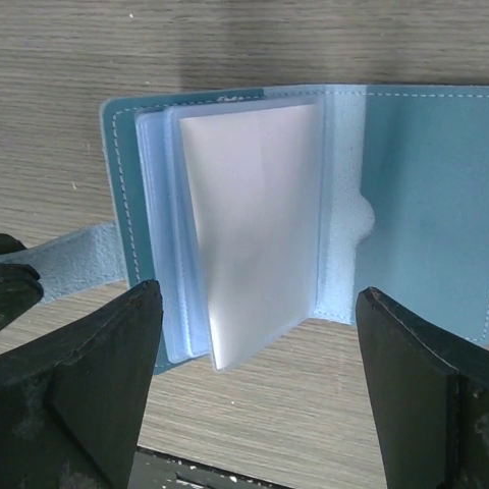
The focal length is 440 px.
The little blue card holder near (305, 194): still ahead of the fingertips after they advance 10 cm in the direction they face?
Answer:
nope
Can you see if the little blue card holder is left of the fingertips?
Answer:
nope
